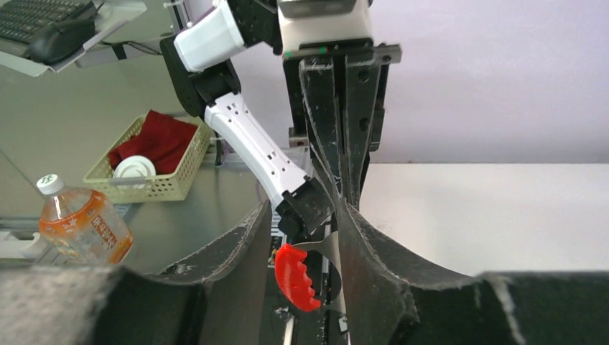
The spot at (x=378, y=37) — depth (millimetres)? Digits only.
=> 627
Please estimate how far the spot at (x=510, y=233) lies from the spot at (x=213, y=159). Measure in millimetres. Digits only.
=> 692
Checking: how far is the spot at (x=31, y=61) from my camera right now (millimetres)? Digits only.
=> 432
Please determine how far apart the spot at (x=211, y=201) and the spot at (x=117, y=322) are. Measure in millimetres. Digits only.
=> 693
